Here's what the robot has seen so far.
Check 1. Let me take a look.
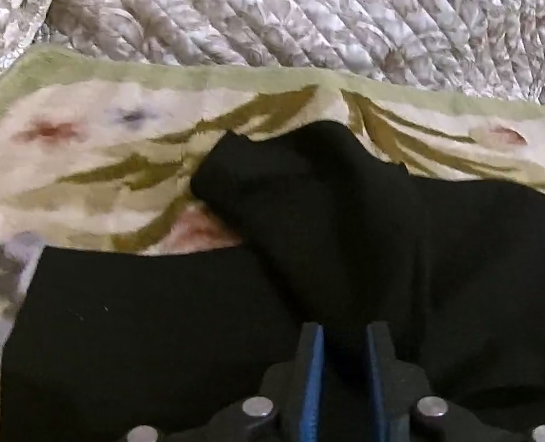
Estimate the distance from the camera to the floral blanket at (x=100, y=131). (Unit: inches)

11.5 inches

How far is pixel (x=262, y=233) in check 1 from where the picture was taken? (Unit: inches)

8.3 inches

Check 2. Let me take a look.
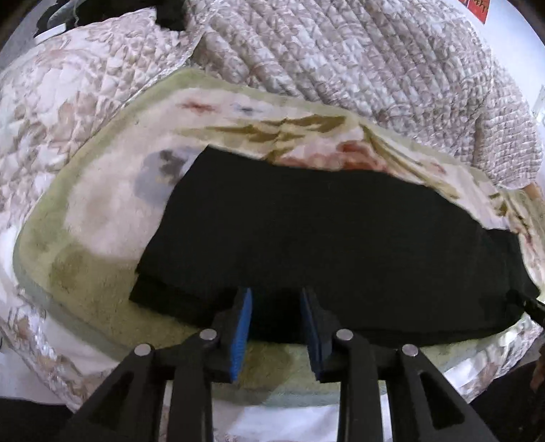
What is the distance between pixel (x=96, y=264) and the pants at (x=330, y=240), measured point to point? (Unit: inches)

6.8 inches

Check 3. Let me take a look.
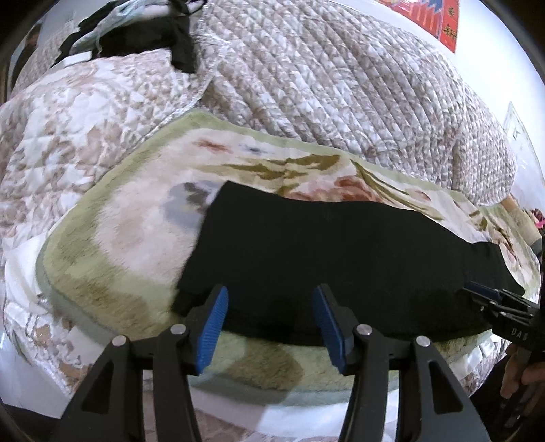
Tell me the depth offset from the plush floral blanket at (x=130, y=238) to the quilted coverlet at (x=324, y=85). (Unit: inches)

11.0 inches

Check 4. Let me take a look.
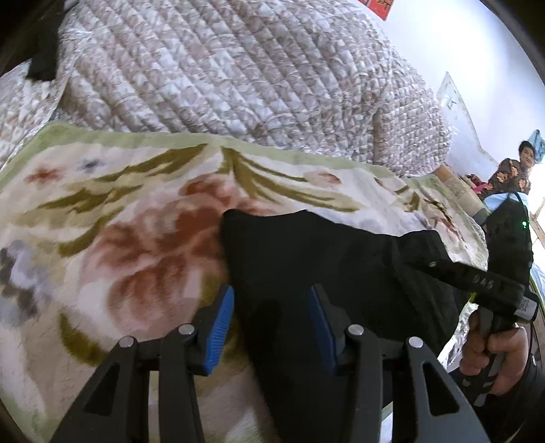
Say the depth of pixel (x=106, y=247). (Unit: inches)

5.8 inches

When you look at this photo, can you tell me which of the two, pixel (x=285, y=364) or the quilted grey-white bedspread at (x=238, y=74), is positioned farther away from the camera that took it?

the quilted grey-white bedspread at (x=238, y=74)

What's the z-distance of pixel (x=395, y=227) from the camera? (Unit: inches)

14.3 inches

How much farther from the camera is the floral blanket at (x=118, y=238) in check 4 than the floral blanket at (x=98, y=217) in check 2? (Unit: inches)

1.0 inches

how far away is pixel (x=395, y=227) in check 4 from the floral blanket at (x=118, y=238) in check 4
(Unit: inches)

17.4 inches

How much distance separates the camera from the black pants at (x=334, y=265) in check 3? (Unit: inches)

6.8 inches

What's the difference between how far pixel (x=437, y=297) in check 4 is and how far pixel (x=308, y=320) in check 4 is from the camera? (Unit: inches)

2.9 inches

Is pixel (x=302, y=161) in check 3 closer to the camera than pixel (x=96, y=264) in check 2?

no

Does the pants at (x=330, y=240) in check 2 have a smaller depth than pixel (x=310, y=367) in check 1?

no

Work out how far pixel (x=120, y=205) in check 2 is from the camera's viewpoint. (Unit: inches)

5.7 inches

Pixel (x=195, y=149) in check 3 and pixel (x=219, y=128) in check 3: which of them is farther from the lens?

pixel (x=219, y=128) in check 3

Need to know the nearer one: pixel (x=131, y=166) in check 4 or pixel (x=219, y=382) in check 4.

pixel (x=219, y=382) in check 4

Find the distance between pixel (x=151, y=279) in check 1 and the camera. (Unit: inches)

7.3 inches

